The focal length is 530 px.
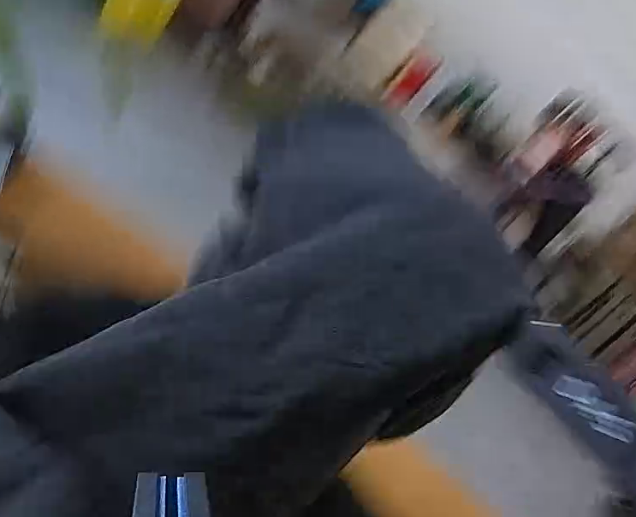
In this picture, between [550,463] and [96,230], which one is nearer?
[96,230]

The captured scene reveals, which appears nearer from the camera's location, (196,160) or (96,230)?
(96,230)

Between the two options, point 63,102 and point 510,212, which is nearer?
point 63,102

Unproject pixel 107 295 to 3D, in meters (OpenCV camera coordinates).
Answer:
(-0.152, 0.025, 0.365)

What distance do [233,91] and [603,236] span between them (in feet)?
6.752

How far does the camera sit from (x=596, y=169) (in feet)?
6.235

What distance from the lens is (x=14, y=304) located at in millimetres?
351

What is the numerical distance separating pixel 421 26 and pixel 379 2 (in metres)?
0.196

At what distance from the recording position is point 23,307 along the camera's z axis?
0.345 metres

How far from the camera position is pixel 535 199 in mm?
2014

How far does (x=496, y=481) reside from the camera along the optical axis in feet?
5.168

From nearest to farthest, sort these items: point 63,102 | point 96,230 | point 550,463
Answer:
point 96,230, point 63,102, point 550,463

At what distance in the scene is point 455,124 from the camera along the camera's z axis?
2347 mm

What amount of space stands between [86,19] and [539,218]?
1961 millimetres

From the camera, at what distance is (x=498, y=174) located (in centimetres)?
212.9

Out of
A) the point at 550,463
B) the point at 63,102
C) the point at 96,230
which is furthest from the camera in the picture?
the point at 550,463

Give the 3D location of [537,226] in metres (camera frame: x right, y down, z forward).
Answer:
(0.915, -0.162, 2.080)

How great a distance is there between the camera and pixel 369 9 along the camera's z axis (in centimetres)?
203.2

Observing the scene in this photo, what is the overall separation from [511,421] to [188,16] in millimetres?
2137

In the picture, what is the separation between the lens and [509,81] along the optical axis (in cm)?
236.4

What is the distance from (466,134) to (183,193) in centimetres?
146.6

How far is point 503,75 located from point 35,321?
8.172 feet

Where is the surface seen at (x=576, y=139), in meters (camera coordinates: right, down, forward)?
(1.046, -0.499, 1.909)
